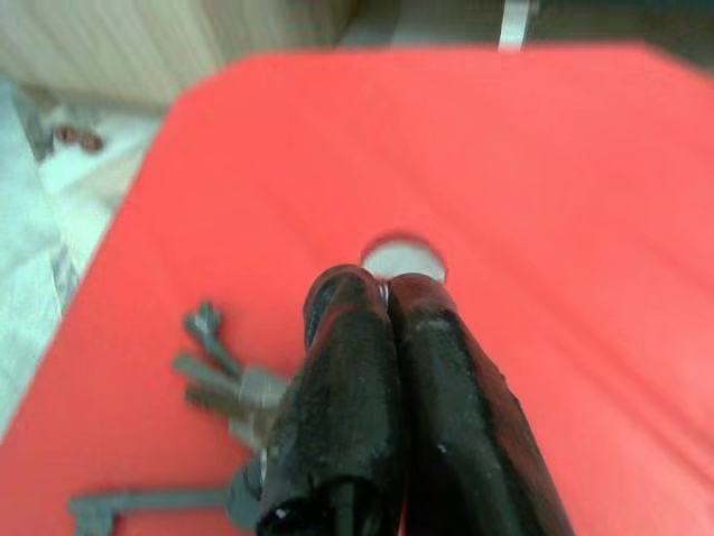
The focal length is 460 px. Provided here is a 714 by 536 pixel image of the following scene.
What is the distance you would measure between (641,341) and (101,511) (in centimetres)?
17.3

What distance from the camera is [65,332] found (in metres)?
0.17

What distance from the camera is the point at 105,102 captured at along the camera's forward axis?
87.2 cm

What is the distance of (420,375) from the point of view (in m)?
0.06

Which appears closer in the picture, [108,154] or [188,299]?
[188,299]

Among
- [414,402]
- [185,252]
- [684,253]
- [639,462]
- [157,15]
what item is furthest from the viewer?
[157,15]

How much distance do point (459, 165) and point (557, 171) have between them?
3.9 cm

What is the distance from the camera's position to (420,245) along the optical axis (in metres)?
0.17

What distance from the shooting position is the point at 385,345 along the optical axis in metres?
0.06

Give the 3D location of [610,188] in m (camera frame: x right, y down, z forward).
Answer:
(0.097, -0.030, 0.171)

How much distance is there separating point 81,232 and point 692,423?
88.1cm

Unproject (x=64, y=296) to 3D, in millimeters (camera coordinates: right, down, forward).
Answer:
(-472, 46, 722)

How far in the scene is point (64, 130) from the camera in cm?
88.7

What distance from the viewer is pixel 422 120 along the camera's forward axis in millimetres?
199

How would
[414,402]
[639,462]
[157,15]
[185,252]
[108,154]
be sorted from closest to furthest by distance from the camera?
[414,402], [639,462], [185,252], [157,15], [108,154]

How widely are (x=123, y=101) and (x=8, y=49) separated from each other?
0.21m

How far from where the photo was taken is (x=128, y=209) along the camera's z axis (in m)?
0.20

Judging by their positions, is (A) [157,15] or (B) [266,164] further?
(A) [157,15]

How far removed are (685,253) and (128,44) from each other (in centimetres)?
77.2

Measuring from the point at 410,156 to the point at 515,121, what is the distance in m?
0.05

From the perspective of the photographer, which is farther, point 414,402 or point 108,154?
point 108,154

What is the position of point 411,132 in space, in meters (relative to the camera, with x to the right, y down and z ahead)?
(0.024, -0.059, 0.196)

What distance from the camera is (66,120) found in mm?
926
